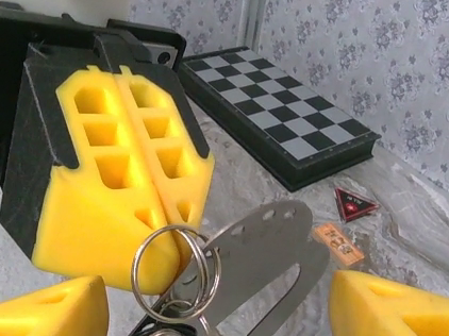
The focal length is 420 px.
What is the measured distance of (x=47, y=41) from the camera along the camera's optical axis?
129 millimetres

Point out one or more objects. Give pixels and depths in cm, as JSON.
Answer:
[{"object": "red triangle", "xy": [353, 203], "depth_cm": 57.8}]

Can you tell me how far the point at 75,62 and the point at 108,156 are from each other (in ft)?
0.116

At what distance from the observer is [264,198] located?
1.879 feet

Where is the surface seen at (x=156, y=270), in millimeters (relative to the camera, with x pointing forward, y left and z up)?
(107, 17, -26)

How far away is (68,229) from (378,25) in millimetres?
684

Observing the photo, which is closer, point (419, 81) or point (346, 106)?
point (419, 81)

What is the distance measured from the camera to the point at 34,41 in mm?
126

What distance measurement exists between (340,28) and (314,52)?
79mm

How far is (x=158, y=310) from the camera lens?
11.3cm

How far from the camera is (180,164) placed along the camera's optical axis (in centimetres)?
12.7

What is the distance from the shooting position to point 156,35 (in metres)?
0.170

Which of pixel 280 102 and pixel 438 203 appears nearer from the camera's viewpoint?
pixel 438 203

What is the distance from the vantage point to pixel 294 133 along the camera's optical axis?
631 mm

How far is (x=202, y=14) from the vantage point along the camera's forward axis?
83.6 centimetres

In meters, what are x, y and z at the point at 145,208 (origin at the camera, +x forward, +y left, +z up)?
(0.107, 0.020, -0.010)

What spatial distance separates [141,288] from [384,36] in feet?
2.203

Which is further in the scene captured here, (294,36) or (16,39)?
(294,36)
